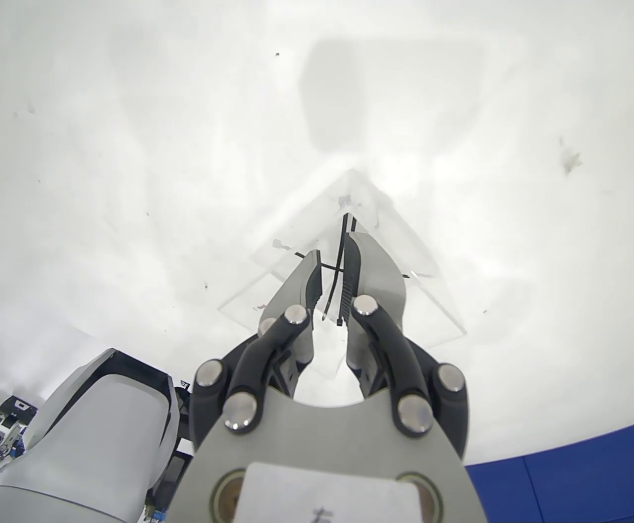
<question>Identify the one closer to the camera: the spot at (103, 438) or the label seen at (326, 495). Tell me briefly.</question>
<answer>Pretty sure it's the label seen at (326, 495).</answer>
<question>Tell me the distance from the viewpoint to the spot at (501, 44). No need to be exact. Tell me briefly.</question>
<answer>It's 0.08 meters away.</answer>
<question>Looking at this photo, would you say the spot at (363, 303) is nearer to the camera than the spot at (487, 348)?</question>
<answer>yes</answer>
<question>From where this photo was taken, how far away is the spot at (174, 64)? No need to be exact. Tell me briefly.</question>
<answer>The spot at (174, 64) sits about 0.09 meters away.</answer>
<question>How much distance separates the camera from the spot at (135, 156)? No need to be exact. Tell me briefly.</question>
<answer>Maybe 0.12 meters.</answer>
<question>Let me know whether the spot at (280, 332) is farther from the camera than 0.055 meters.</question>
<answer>yes</answer>
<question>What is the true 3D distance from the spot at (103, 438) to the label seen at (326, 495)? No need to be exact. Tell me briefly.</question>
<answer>Somewhere around 0.52 meters.</answer>
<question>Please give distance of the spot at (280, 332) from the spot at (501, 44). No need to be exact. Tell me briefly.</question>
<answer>My estimate is 0.13 meters.</answer>
